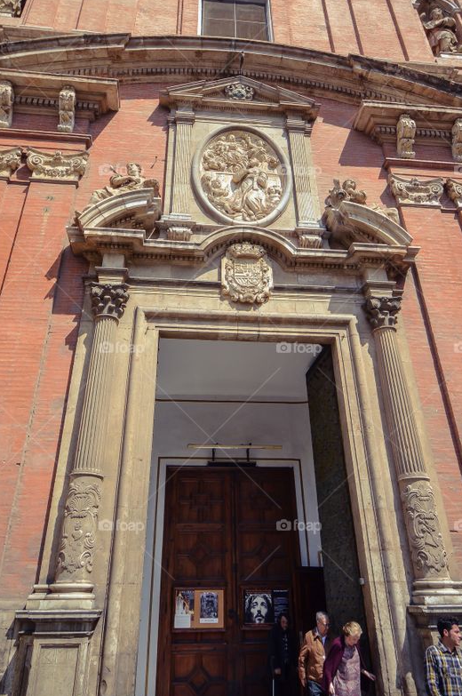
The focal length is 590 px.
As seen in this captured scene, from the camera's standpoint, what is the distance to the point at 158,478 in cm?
1088

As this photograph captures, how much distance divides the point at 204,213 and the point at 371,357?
138 inches

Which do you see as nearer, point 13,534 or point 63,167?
point 13,534

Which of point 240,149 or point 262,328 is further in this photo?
point 240,149

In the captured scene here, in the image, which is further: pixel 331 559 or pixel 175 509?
pixel 175 509

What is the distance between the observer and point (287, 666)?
31.0 feet

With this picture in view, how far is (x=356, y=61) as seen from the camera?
1125 cm

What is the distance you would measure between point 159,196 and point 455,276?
5034 mm

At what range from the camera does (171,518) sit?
10.6 m

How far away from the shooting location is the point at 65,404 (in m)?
7.78

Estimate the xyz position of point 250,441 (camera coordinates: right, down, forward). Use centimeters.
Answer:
(37, 176, 1148)

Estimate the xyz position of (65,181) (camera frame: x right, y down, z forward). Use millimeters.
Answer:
(-2713, -2730, 9409)

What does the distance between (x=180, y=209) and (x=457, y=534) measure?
20.2 ft

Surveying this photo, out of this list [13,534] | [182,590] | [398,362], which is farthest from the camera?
[182,590]

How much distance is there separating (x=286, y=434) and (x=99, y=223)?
5607 millimetres

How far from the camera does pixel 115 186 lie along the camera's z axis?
916 cm

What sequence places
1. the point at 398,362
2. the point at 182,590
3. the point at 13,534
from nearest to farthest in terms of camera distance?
the point at 13,534
the point at 398,362
the point at 182,590

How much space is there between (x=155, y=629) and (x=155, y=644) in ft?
0.73

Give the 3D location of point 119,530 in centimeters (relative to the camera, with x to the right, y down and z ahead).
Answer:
(-132, 212, 715)

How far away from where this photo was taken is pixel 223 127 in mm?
10382

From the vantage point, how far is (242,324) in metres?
8.67

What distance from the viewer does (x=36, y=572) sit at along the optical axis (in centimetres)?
689

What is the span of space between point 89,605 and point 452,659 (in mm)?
3602
